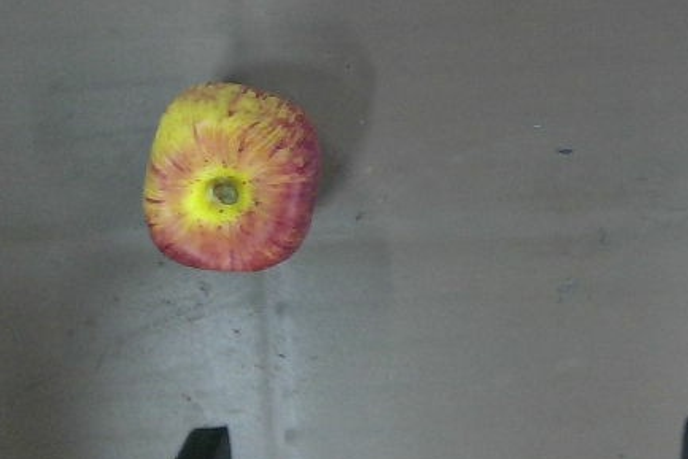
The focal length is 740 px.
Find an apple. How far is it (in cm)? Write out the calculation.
Position in the image: (232, 167)
Opposite edges: (213, 269), (250, 87)
Apparent size = √((250 − 213)² + (269 − 87)²) = 186 px
Physical size ≈ 6.6 cm
Distance from the camera = focal length × physical size / apparent size = 740 × 6.6 / 186 = 26.3 cm
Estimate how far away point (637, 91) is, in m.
0.310
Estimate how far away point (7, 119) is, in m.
0.311
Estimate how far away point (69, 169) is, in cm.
31.4
